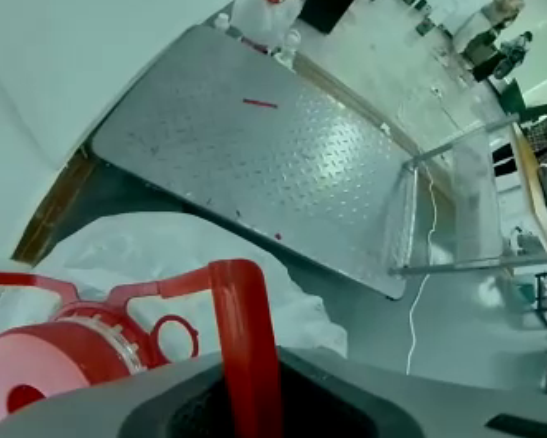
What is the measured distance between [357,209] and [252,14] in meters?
1.077

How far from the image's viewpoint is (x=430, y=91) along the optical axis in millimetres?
2525

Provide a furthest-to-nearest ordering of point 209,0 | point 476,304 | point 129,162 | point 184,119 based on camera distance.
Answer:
1. point 476,304
2. point 209,0
3. point 184,119
4. point 129,162

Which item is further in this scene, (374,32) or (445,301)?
(374,32)

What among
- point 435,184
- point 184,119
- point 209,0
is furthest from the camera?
point 435,184

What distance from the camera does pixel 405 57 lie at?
2.554m

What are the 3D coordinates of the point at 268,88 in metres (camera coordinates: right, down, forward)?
(-0.013, -0.441, 0.788)

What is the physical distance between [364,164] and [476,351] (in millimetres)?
1399

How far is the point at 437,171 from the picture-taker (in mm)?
1768

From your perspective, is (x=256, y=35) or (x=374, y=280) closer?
(x=374, y=280)

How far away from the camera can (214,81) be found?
0.707m

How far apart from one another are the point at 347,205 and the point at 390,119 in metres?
1.477

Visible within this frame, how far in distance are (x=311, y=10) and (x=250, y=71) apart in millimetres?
1633

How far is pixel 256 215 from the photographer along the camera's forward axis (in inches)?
25.99

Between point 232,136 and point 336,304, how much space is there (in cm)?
68.9

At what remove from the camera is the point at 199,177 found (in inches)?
24.35

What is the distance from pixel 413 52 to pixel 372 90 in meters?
1.749

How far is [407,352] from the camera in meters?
0.970

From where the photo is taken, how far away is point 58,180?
1.692ft

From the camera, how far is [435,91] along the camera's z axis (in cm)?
259.0

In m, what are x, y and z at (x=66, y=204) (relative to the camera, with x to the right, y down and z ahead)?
(-0.598, -0.047, 0.591)

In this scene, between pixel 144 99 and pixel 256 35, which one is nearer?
pixel 144 99

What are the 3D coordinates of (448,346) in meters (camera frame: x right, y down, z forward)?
(0.937, 0.663, 1.093)
